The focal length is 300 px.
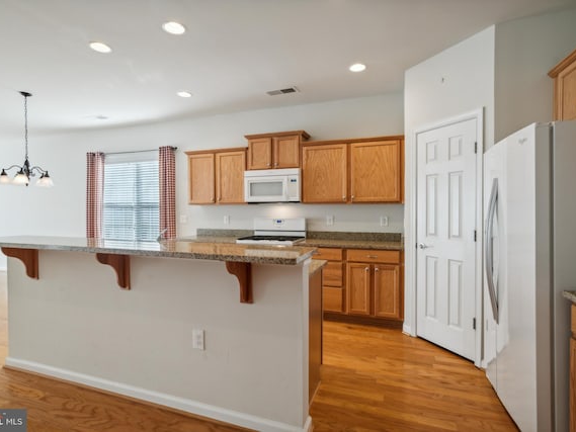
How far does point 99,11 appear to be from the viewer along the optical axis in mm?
2105

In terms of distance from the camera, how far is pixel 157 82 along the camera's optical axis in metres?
3.35

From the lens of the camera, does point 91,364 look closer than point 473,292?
Yes

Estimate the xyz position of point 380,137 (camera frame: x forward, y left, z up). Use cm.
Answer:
(356, -107, 92)

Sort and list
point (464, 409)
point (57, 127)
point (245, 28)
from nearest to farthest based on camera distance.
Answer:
point (464, 409) → point (245, 28) → point (57, 127)

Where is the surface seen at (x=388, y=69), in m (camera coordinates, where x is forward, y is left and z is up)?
(3.19, -1.04, 1.54)

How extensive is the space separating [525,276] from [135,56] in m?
3.42

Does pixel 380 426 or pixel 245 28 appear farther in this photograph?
pixel 245 28

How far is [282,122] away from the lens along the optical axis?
436 centimetres

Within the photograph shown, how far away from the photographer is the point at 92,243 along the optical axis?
6.30 feet

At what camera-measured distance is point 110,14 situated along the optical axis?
2144 millimetres

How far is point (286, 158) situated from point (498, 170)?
2442 millimetres

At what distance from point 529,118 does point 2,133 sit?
777cm

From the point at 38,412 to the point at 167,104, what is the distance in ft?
11.6

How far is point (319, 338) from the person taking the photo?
7.55 feet

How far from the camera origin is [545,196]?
155cm

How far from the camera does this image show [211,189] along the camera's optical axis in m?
4.37

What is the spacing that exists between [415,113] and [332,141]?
3.25 feet

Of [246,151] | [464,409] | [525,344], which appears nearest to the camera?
[525,344]

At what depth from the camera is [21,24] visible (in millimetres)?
2236

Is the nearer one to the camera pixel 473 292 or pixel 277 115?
pixel 473 292

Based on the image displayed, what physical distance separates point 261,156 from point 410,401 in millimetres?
3104

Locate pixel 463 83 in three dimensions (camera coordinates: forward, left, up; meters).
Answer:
(2.66, -1.52, 1.15)
